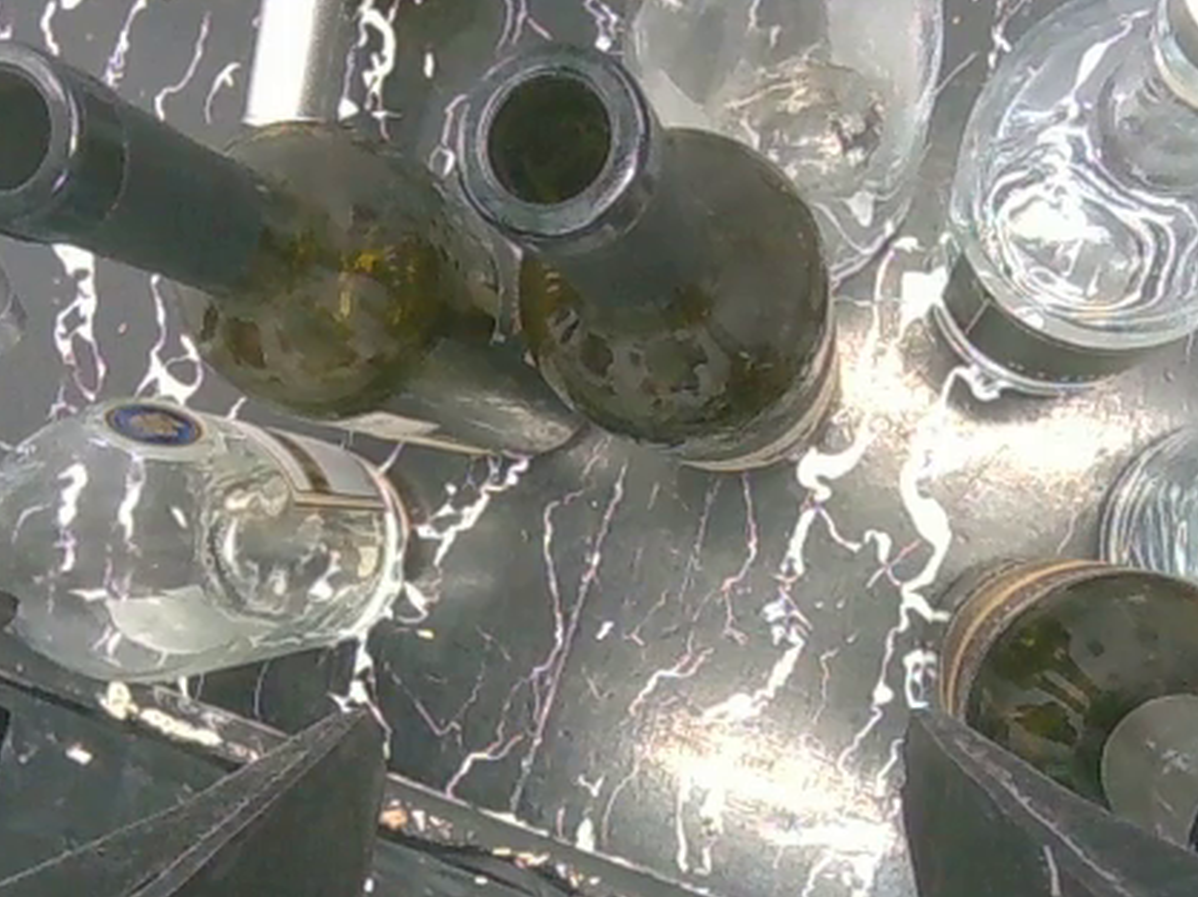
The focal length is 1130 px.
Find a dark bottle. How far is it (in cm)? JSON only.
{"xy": [339, 296], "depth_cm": 25.6}
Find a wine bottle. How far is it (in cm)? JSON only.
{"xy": [167, 540], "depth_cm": 31.6}
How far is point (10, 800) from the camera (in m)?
0.52
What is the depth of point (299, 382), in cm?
26.9
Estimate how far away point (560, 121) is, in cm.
16.7
